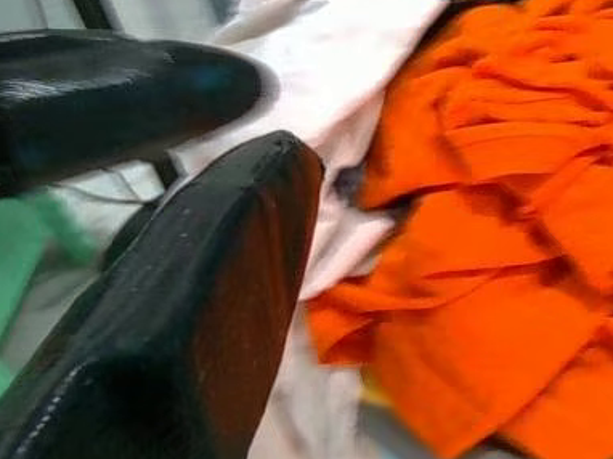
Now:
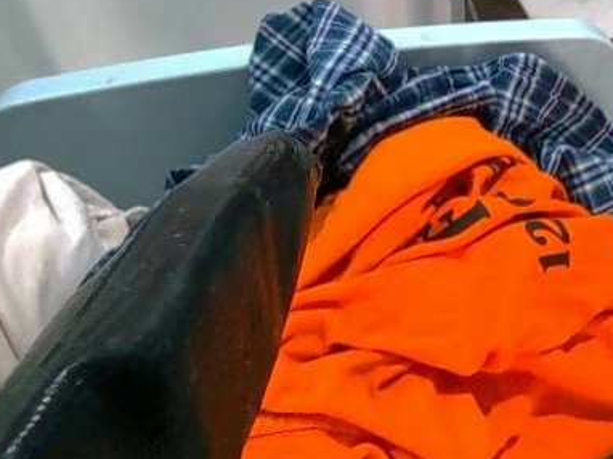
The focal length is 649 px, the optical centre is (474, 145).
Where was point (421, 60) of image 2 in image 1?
out of view
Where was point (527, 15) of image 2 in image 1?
out of view
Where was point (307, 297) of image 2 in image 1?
[545, 23]
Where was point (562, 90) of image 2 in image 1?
out of view
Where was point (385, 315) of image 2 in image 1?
[600, 45]
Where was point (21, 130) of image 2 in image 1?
out of view
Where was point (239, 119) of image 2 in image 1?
out of view
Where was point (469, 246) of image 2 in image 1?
out of view
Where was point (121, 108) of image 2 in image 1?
out of view
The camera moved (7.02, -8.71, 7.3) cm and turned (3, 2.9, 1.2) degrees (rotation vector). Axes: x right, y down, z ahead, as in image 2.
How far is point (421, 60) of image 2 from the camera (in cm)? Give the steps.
In image 1: out of view, so can't triangulate
Estimated depth ≈ 38.1 cm
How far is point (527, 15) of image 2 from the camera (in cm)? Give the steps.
In image 1: out of view, so can't triangulate
Estimated depth ≈ 85.5 cm
